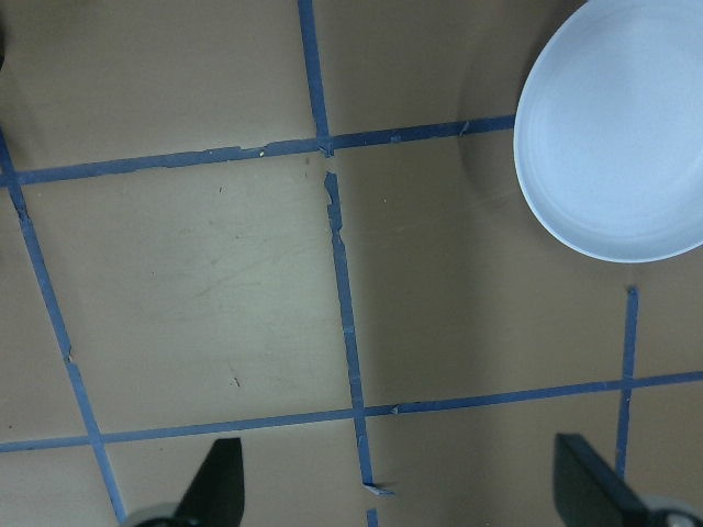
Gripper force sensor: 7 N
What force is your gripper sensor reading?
7 N
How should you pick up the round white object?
Grip it gently by the rim and keep it level
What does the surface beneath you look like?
It is a flat, brownish surface marked with a grid of blue tape.
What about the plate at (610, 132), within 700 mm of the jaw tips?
Yep.
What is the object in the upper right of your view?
A round white plate or shallow dish
